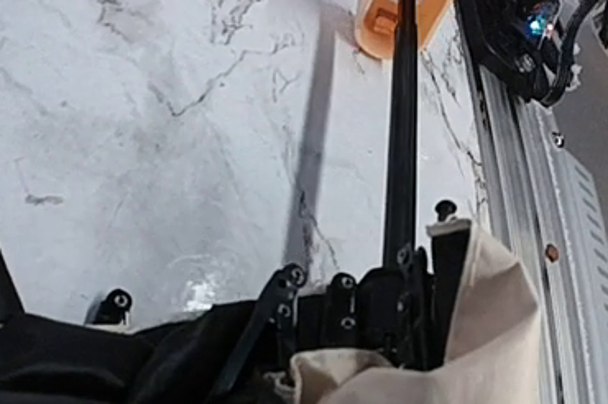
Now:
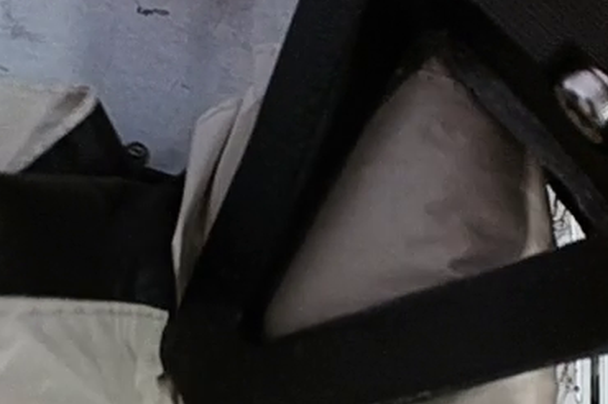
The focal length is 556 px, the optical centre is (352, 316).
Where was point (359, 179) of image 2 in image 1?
moved
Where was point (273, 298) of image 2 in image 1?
moved
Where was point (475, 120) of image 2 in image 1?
moved
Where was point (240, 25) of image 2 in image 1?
[145, 210]
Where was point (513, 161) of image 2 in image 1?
moved
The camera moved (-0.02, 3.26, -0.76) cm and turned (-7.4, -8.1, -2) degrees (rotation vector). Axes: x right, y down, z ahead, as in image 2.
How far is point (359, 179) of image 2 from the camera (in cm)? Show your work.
Same point in image 1: it moved, so can't triangulate
Estimated depth ≈ 6.8 cm
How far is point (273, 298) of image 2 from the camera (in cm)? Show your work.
Same point in image 1: it moved, so can't triangulate
Estimated depth ≈ 7.3 cm
